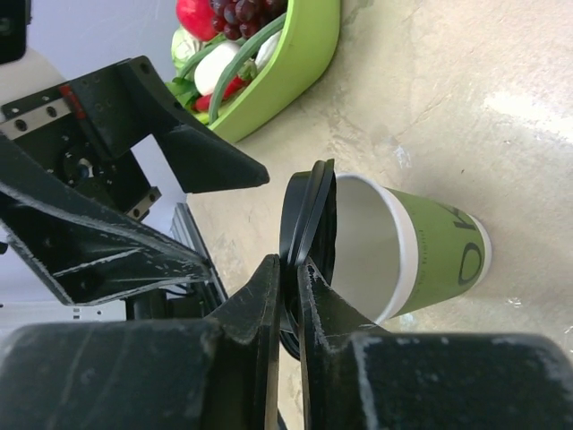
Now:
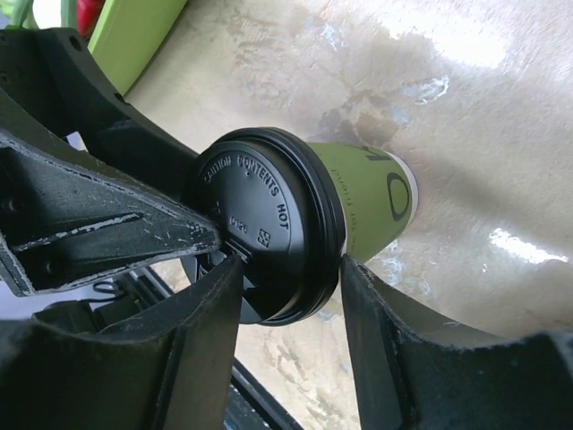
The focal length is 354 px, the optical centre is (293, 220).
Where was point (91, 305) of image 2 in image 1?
[167, 294]
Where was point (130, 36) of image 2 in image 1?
[255, 109]
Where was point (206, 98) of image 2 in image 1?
[298, 166]
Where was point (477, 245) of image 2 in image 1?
hidden
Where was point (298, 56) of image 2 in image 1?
[373, 161]
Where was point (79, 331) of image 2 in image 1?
[153, 314]
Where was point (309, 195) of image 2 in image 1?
moved
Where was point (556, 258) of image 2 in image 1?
hidden
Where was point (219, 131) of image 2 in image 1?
hidden
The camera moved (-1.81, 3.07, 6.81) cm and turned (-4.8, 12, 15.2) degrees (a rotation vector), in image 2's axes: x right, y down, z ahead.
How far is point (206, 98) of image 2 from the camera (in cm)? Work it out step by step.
Match in image 1: (298, 166)
Lens distortion: small
With the camera's turn undone = (298, 166) rotated by (4.8, -12, -15.2) degrees = (204, 144)
Shift in y = 144 - 98 = 46 px
Pixels from centre = 144 - 220 = -76 px
Depth = (focal length · move down - pixels from centre · move ahead) / shift = (354 · 3.07 - (-76) · 6.81) / 46 = (1086.78 - (-517.56)) / 46 = 1604.34 / 46 = 34.9 cm
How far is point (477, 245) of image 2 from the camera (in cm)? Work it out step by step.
Match in image 1: hidden, so can't triangulate
Estimated depth ≈ 20.2 cm
